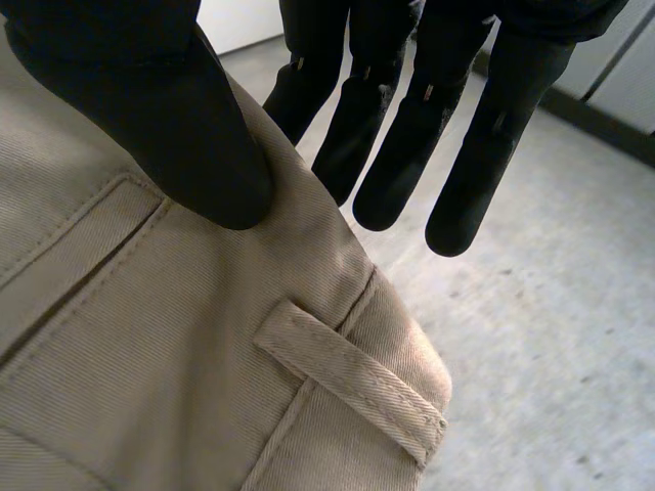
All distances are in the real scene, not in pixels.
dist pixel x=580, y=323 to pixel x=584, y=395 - 146 mm
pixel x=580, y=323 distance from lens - 759 mm
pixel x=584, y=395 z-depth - 667 mm
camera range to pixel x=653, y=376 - 708 mm
